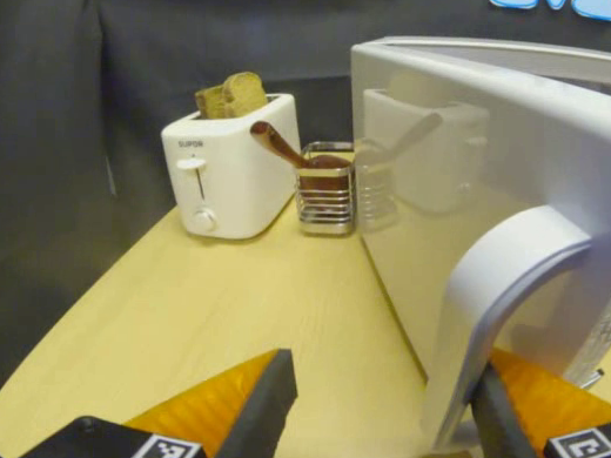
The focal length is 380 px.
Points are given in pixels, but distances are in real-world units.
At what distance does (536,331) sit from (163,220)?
0.575 m

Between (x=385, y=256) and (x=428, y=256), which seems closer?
(x=428, y=256)

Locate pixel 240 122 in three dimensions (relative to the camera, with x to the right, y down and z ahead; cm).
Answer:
(-8.6, -14.8, 44.9)

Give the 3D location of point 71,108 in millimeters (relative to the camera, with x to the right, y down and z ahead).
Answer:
(-551, -282, 694)

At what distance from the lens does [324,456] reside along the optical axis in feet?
0.764

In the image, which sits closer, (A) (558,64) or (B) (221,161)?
(A) (558,64)

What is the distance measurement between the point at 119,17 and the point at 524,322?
3.253ft

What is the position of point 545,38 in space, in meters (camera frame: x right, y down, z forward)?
(0.523, -0.485, 0.609)

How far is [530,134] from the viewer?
10.1 cm

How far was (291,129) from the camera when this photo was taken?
0.598 metres

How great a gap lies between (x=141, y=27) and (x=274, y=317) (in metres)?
0.791

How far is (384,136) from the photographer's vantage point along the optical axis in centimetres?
27.1

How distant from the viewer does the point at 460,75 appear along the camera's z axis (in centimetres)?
14.1

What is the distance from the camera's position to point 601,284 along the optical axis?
80mm

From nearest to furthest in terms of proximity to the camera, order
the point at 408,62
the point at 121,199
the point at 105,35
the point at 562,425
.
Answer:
the point at 562,425
the point at 408,62
the point at 105,35
the point at 121,199

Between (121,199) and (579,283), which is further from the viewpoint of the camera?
(121,199)

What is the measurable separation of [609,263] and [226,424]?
120mm

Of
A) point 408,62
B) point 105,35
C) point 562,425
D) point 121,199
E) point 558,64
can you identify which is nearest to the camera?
point 562,425

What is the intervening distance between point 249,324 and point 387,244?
0.552 ft

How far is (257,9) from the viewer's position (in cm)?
67.0

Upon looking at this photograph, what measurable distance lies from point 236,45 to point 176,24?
16.3 centimetres

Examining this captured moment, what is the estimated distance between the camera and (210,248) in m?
0.506

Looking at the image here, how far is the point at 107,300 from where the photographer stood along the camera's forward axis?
1.353 feet
